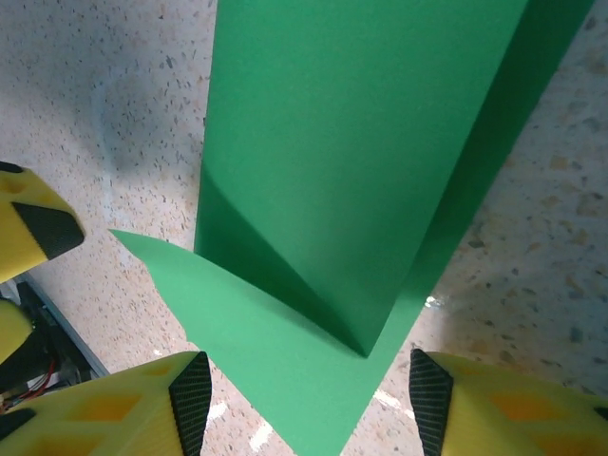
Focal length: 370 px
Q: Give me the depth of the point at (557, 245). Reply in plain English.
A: 2.9 in.
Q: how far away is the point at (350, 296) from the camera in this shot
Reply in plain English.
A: 4.3 in or so.
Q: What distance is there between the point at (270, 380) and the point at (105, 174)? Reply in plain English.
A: About 5.9 in, straight-line.
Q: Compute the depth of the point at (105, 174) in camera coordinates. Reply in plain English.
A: Roughly 8.4 in from the viewpoint.
